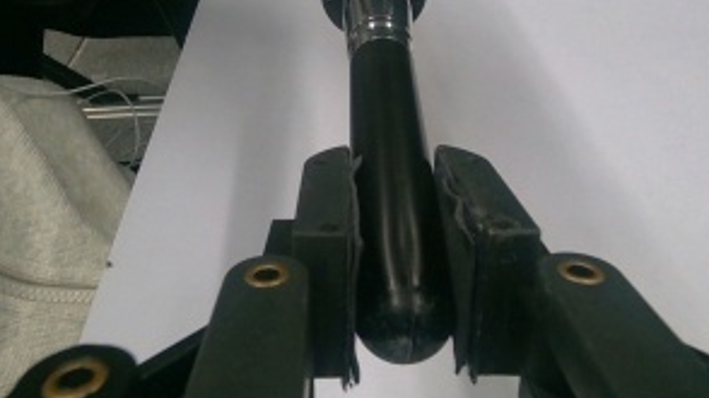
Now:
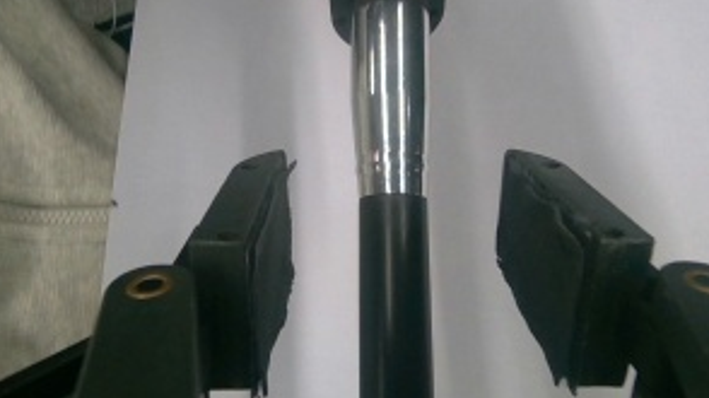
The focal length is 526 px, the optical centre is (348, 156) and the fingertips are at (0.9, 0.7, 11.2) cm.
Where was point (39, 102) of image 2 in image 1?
[55, 186]
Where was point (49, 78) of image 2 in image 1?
[67, 180]
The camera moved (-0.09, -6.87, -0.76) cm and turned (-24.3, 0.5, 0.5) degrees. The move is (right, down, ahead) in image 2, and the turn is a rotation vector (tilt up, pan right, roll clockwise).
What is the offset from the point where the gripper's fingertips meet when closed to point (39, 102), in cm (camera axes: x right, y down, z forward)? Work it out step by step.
Same point in image 1: (55, 186)
Lens distortion: small
Without the rotation = (55, 186) rotated by (24.3, -0.5, -0.5) degrees = (28, -44)
Shift in y = -44 - 102 = -146 px
Pixels from centre = -44 - 156 = -200 px
Depth = (focal length · move down - pixels from centre · move ahead) / shift = (526 · (-6.87) - (-200) · (-0.76)) / (-146) = (-3613.62 - 152) / (-146) = -3765.62 / (-146) = 25.8 cm
Right of the camera ≈ -15.3 cm
Down from the camera ≈ -2.7 cm
From the fingertips = (right, down, depth) - fingertips = (-15.3, -2.7, 25.8) - (0.9, 0.7, 11.2) = (-16.2, -3.4, 14.6) cm
Is that point where the fingertips would close? no
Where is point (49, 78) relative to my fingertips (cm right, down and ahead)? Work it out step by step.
Same point in image 1: (67, 180)
Lens distortion: small
Without the rotation = (67, 180) rotated by (24.3, -0.5, -0.5) degrees = (39, -51)
Shift in y = -51 - 78 = -129 px
Pixels from centre = -51 - 156 = -207 px
Depth = (focal length · move down - pixels from centre · move ahead) / shift = (526 · (-6.87) - (-207) · (-0.76)) / (-129) = (-3613.62 - 157.32) / (-129) = -3770.94 / (-129) = 29.2 cm
Right of the camera ≈ -16.8 cm
Down from the camera ≈ -4.4 cm
From the fingertips = (right, down, depth) - fingertips = (-16.8, -4.4, 29.2) - (0.9, 0.7, 11.2) = (-17.7, -5.1, 18.0) cm
Is that point where the fingertips would close? no
